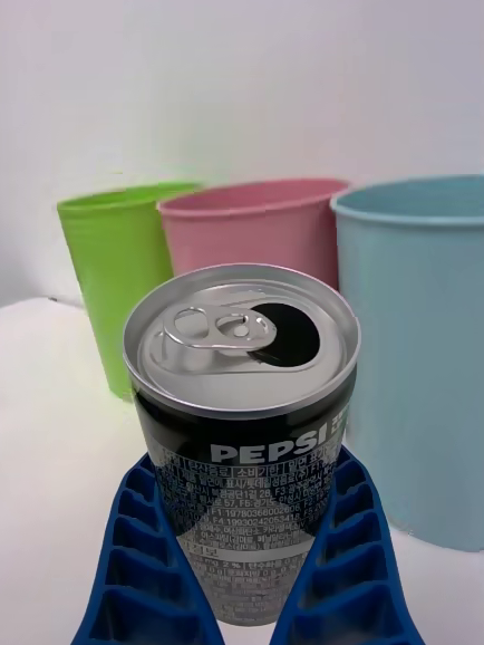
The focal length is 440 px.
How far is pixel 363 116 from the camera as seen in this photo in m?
0.38

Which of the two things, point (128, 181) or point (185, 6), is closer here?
point (185, 6)

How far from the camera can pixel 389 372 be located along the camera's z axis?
0.27 metres

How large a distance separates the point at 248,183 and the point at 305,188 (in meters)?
0.06

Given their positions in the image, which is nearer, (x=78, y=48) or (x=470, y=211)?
(x=470, y=211)

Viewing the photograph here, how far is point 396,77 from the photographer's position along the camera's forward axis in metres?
0.35

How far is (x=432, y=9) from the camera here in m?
0.32

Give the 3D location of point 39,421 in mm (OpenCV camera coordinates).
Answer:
(-241, 118, 520)

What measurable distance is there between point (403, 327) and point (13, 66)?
2.266 ft

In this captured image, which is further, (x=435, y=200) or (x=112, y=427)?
(x=112, y=427)

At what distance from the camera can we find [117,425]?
492 mm

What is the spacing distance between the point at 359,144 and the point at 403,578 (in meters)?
0.34

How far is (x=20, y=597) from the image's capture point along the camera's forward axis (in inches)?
12.12

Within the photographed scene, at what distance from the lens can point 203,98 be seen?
0.47 m

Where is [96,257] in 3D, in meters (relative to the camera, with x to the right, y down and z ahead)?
(-0.142, -0.064, 0.429)

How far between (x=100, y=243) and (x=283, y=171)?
196 mm

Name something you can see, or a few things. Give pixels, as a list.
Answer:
- can (244,406)

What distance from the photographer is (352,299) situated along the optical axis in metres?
0.27
